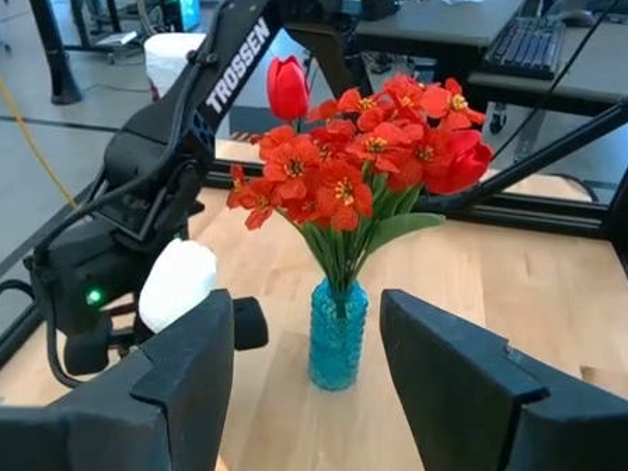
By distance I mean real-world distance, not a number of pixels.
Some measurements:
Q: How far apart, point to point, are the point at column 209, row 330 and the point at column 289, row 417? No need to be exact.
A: Approx. 42 cm.
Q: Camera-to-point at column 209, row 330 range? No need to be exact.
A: Approx. 8 cm.
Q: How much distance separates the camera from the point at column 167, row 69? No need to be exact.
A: Approx. 233 cm.
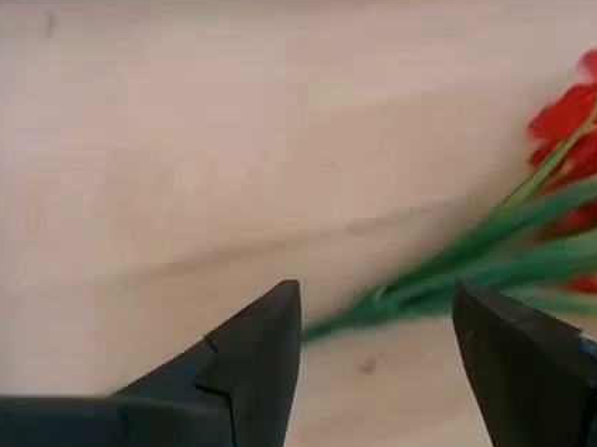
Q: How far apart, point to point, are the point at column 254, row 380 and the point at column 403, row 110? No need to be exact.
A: Approx. 16 cm.
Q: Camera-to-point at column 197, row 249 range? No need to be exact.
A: Approx. 18 cm.
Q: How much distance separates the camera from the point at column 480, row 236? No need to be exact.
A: Approx. 18 cm.
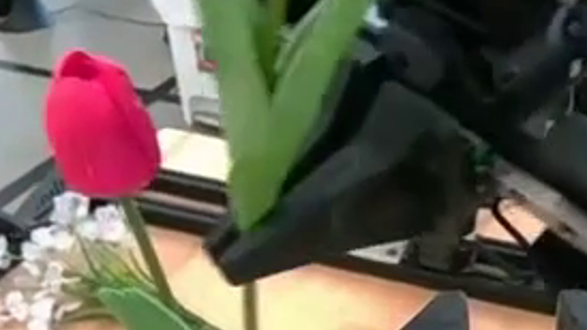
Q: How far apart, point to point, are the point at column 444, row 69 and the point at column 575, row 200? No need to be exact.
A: Approx. 6 cm.
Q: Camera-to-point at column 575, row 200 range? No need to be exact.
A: Approx. 19 cm.
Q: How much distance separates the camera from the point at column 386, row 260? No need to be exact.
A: Approx. 65 cm.
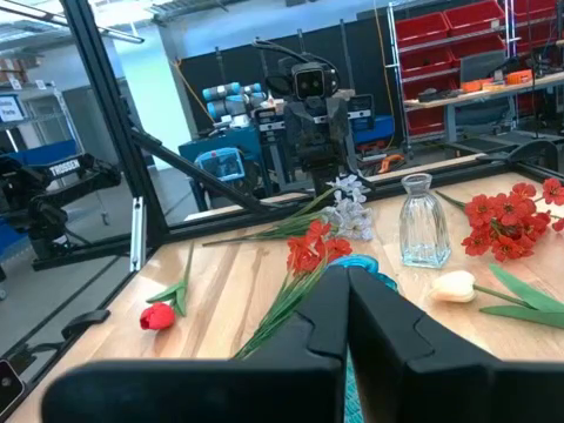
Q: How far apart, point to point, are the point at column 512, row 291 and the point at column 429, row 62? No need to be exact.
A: Approx. 436 cm.
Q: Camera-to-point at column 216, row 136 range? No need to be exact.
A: Approx. 280 cm.
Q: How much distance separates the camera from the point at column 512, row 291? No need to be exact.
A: Approx. 37 cm.
